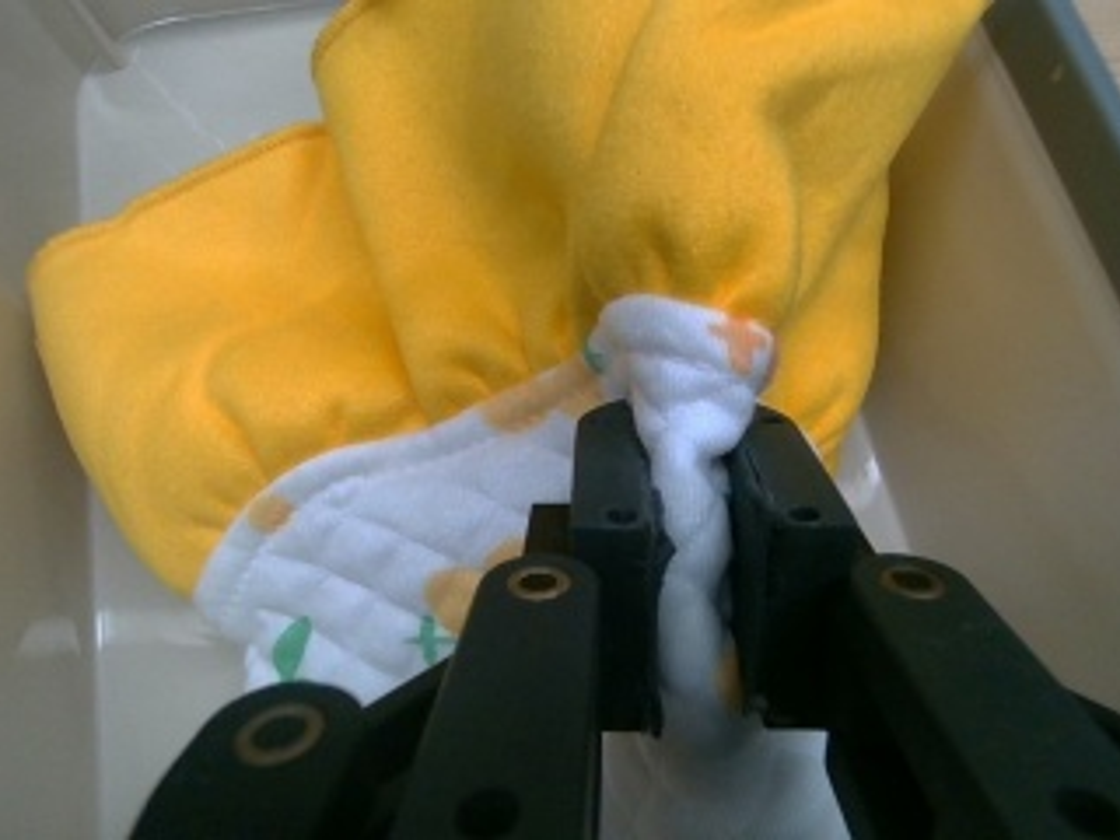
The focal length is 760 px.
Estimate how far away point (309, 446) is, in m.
0.114
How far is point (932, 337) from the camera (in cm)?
14.8
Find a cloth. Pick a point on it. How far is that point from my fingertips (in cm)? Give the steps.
Where the fingertips would meet: at (663, 470), depth ≈ 11.4 cm
Cloth: at (442, 267), depth ≈ 10.8 cm
Ahead = object depth - fingertip depth = 10.8 - 11.4 = -0.6 cm
Right of the fingertips ≈ -3.2 cm
Down from the fingertips ≈ -2.9 cm
Distance = √(ahead² + right² + down²) = √((-0.6)² + (-3.2)² + (-2.9)²) = 4.4 cm
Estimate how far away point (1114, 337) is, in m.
0.109
